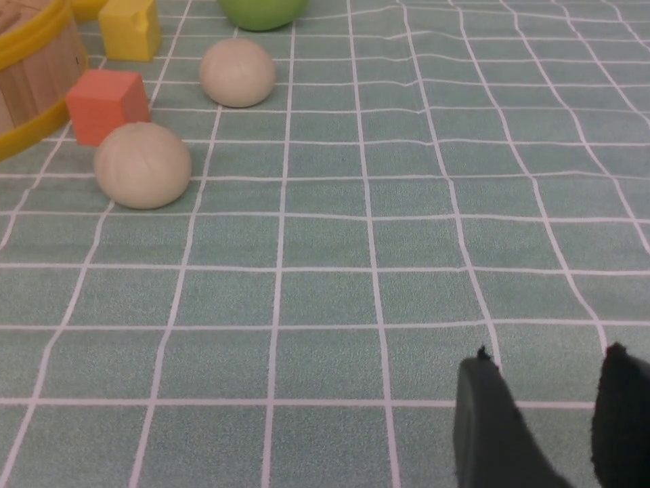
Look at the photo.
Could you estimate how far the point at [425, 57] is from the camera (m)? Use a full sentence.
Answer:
The point at [425, 57] has a depth from the camera of 0.478 meters.
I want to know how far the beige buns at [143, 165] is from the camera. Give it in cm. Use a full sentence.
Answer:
The beige buns at [143, 165] is at a depth of 32.2 centimeters.
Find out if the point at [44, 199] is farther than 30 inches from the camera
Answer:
No
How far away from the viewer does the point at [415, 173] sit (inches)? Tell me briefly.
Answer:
The point at [415, 173] is at a depth of 14.3 inches.
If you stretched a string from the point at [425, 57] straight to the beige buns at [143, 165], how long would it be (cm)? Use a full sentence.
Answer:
The vector from the point at [425, 57] to the beige buns at [143, 165] has a length of 25.4 centimeters.
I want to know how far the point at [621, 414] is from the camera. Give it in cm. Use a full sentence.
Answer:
In camera coordinates, the point at [621, 414] has a depth of 10.0 centimeters.
